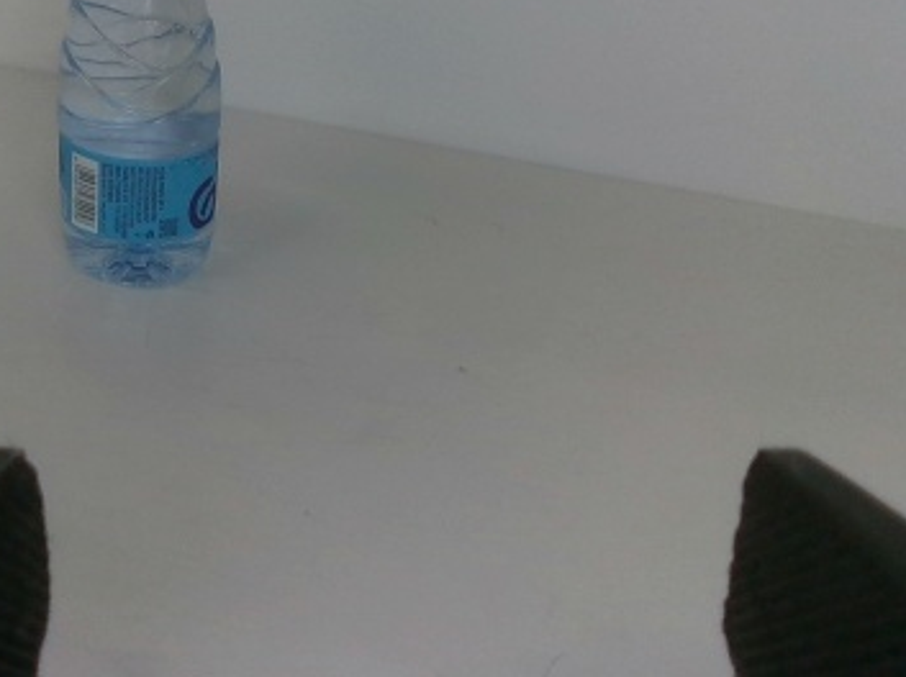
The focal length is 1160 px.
Q: In the photo, does the bottle near column 139, row 98 appear to the left of the hand?
(a) No (b) Yes
A: b
Q: Estimate how far from the lens the bottle near column 139, row 98 is.
(a) 63.6cm (b) 44.2cm (c) 91.5cm
A: b
